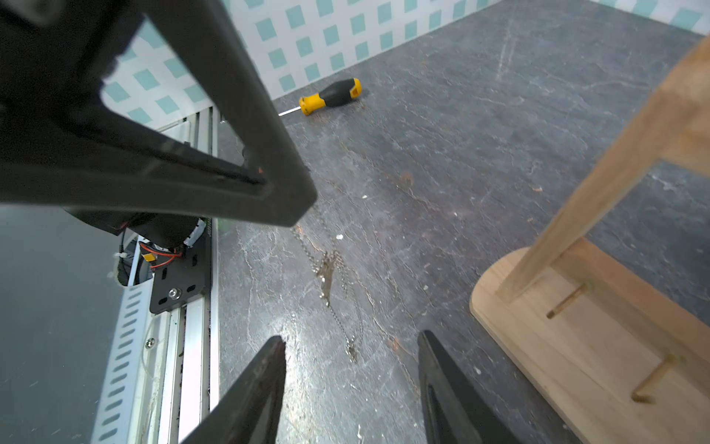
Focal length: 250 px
The screwdriver is located 406mm from the end effector's fingertips.
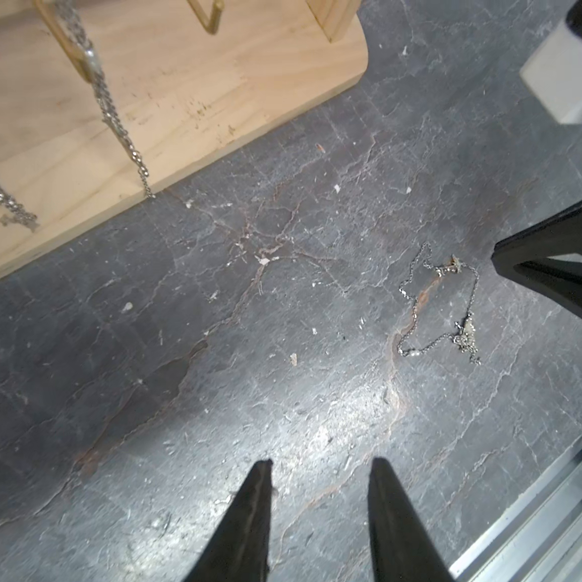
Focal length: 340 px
The jewelry display stand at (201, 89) is located 181mm from the end effector's fingertips.
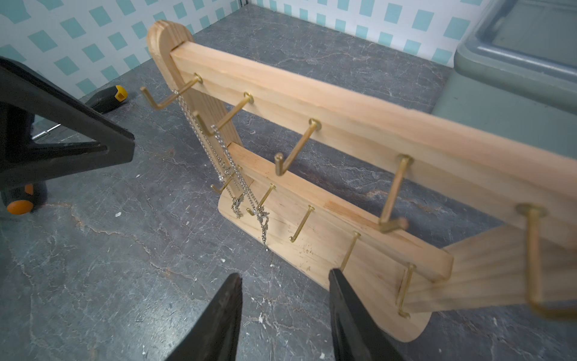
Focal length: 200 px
The hook at (315, 125) is located 75mm from the end effector's fingertips.
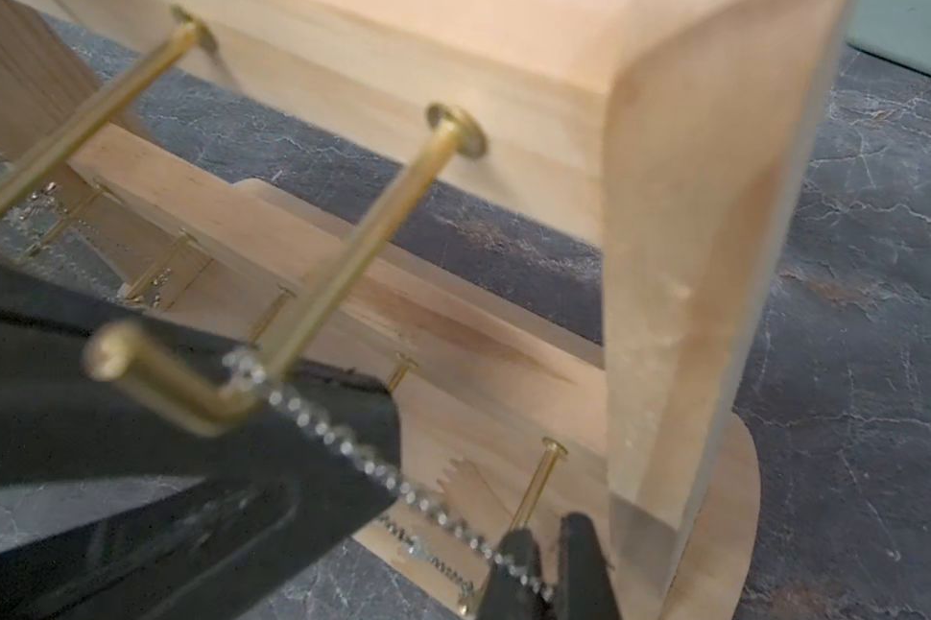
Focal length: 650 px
The gold hook at (1, 194) is located 82mm from the end effector's fingertips.
